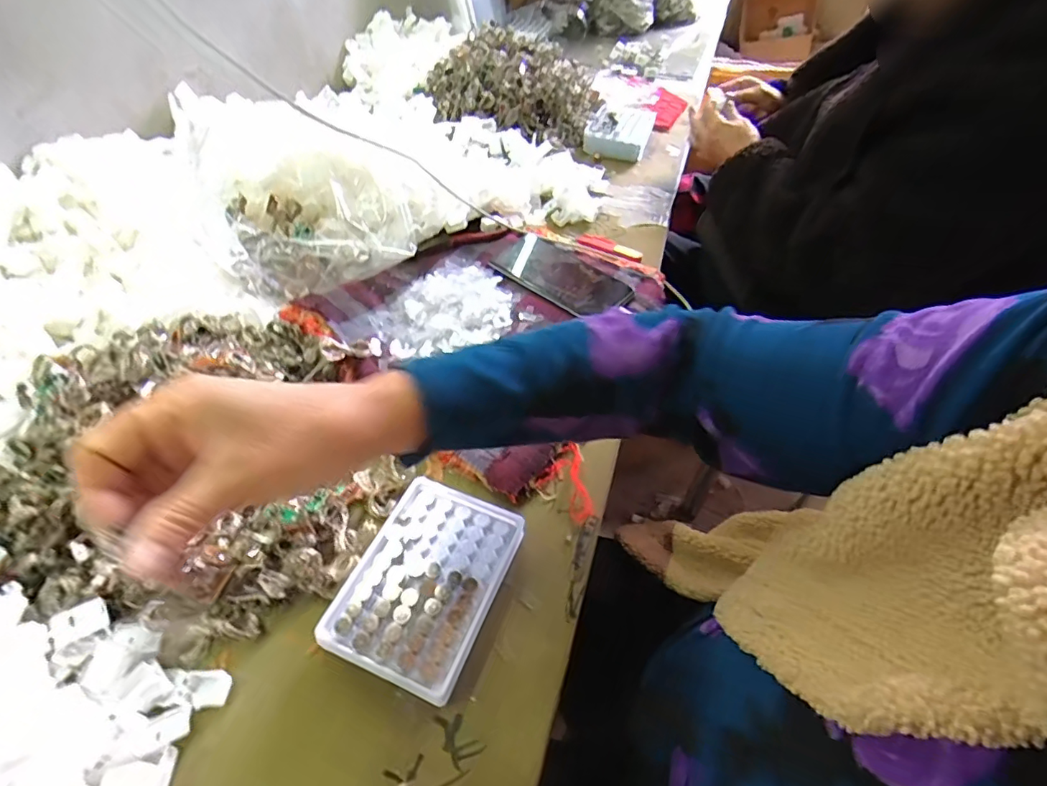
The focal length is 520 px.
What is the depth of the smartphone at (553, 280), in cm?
59.1
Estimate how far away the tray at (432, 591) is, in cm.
36.7
